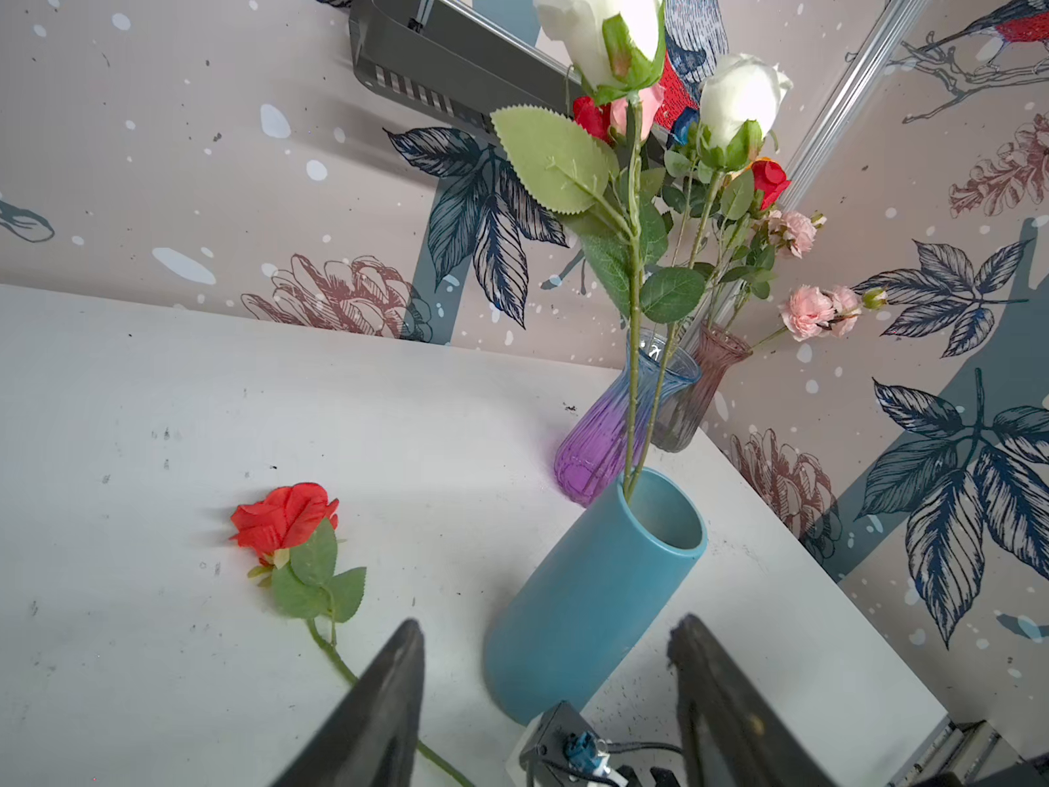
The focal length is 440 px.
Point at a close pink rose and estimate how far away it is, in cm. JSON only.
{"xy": [810, 307], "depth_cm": 63.1}
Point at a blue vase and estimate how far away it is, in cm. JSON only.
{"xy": [587, 605], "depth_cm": 30.3}
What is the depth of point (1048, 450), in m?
0.574
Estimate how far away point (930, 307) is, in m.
0.685
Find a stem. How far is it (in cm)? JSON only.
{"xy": [329, 648], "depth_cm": 34.6}
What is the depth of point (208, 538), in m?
0.372
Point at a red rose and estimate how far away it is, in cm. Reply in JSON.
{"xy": [277, 523], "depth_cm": 36.4}
